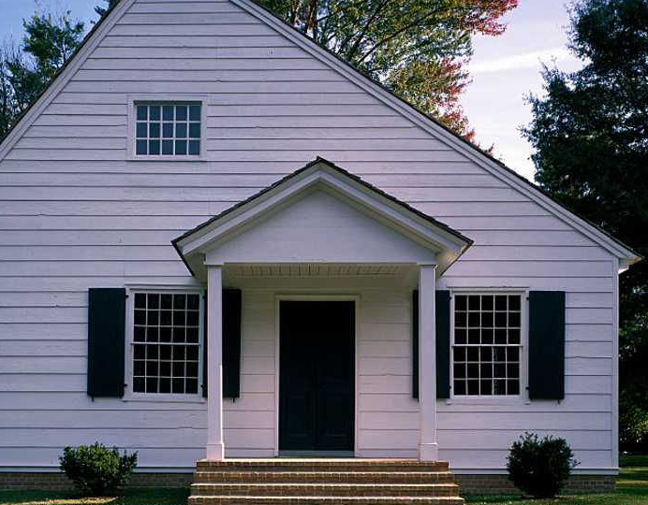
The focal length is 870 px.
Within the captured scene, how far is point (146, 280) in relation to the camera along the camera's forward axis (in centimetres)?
1438

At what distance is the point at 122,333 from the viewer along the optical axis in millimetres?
14121

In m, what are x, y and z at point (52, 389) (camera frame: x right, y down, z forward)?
(-4.41, 2.23, 14.17)

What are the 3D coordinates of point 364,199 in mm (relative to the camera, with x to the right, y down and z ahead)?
(584, -758, 12395)

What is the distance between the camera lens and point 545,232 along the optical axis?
46.8 feet

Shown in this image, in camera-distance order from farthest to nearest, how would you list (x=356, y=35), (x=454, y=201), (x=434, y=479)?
(x=356, y=35) > (x=454, y=201) > (x=434, y=479)

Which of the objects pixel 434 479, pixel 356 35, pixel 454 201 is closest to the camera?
pixel 434 479

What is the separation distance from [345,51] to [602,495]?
17.4 m

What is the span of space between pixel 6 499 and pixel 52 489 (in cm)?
103

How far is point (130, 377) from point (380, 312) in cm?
422

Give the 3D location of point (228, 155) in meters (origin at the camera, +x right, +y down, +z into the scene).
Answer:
(-1.60, -1.64, 14.63)

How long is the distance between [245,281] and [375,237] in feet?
9.10

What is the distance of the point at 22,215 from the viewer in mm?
14494

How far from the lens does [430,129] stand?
573 inches

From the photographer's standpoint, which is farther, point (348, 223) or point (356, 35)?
point (356, 35)

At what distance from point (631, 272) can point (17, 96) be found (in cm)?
2195

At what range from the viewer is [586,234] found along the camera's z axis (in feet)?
46.6

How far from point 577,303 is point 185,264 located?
250 inches

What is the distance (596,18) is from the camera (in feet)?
75.1

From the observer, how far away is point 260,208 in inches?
487

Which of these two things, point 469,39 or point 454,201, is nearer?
point 454,201

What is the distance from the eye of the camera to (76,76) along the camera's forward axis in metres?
14.7

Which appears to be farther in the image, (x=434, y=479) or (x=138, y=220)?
(x=138, y=220)
